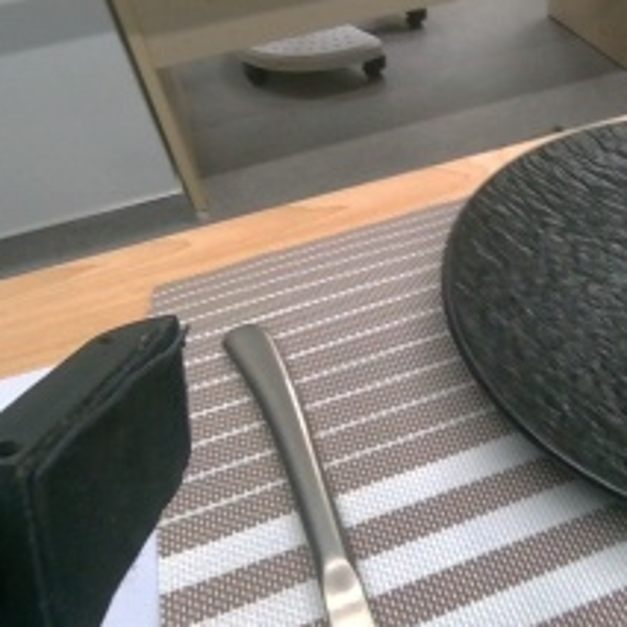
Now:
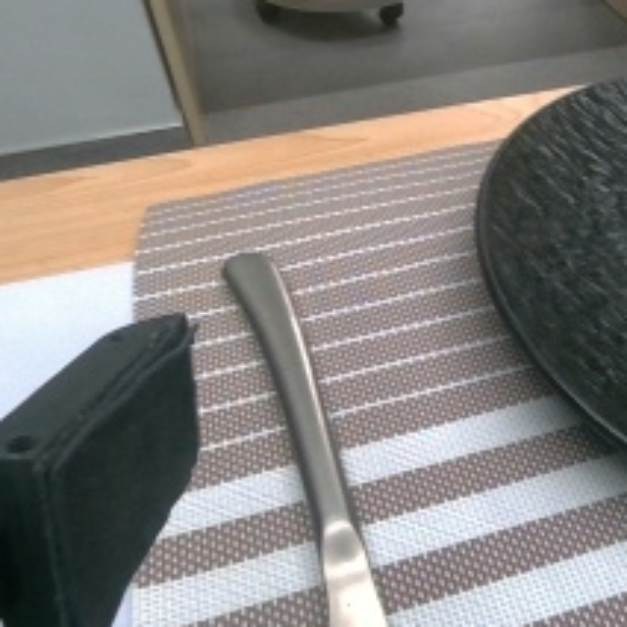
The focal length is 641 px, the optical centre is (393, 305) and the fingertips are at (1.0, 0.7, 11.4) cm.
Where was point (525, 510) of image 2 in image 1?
[500, 536]
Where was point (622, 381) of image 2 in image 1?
[576, 413]
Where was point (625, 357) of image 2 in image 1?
[579, 392]
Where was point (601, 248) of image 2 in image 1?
[558, 294]
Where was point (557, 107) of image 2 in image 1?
[512, 168]
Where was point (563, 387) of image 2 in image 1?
[523, 424]
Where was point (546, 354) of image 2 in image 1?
[507, 397]
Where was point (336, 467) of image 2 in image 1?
[332, 511]
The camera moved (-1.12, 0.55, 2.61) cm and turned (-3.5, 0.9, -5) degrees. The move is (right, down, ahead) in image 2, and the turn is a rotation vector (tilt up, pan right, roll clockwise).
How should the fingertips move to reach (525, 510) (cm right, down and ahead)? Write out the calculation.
Same point in image 1: (500, 536)
Lens distortion: small
Without the rotation = (500, 536) rotated by (3.5, -0.9, 5) degrees = (469, 500)
Disparity in x = 469 - 525 = -56 px
Pixels from centre = 469 - 393 = 76 px
Depth = (focal length * move right - pixels from centre * move ahead) / disparity = (641 * (-1.12) - 76 * 2.61) / (-56) = (-717.92 - 198.36) / (-56) = -916.28 / (-56) = 16.4 cm
Right of the camera = (x - centre x) * depth / focal length = (525 - 393) * 16.4 / 641 = 3.4 cm
Down from the camera = (y - centre y) * depth / focal length = (510 - 305) * 16.4 / 641 = 5.2 cm
From the fingertips = (right, down, depth) - fingertips = (3.4, 5.2, 16.4) - (1.0, 0.7, 11.4) = (2.4, 4.5, 5.0) cm
Between the fingers? no
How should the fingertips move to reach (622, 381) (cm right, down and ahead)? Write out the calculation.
Same point in image 1: (576, 413)
Lens distortion: small
Without the rotation = (576, 413) rotated by (3.5, -0.9, 5) degrees = (555, 388)
Disparity in x = 555 - 622 = -67 px
Pixels from centre = 555 - 393 = 162 px
Depth = (focal length * move right - pixels from centre * move ahead) / disparity = (641 * (-1.12) - 162 * 2.61) / (-67) = (-717.92 - 422.82) / (-67) = -1140.74 / (-67) = 17.0 cm
Right of the camera = (x - centre x) * depth / focal length = (622 - 393) * 17.0 / 641 = 6.1 cm
Down from the camera = (y - centre y) * depth / focal length = (381 - 305) * 17.0 / 641 = 2.0 cm
From the fingertips = (right, down, depth) - fingertips = (6.1, 2.0, 17.0) - (1.0, 0.7, 11.4) = (5.1, 1.3, 5.6) cm
Between the fingers? no
